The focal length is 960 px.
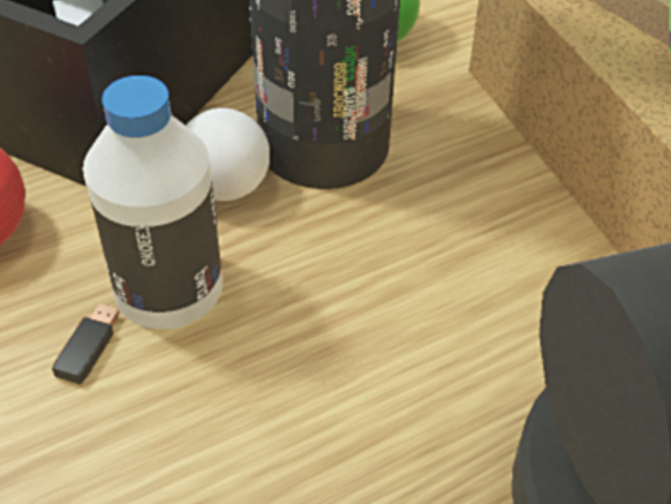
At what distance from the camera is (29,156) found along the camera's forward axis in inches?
24.32

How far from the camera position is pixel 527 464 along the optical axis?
0.451m

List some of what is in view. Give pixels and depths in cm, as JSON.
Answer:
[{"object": "ball", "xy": [232, 151], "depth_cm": 56.4}, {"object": "plug", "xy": [86, 345], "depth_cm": 52.1}]

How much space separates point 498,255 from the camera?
0.578m

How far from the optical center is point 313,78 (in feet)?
1.785

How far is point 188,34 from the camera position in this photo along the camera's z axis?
608mm

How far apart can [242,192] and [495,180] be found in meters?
0.166

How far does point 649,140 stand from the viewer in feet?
1.689

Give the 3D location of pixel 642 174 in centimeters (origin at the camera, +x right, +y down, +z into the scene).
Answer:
(17.4, -4.4, 53.0)

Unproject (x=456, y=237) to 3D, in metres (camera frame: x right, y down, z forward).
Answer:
(0.075, -0.009, 0.587)

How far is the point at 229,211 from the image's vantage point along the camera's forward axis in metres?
0.599

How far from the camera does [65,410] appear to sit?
0.507 meters
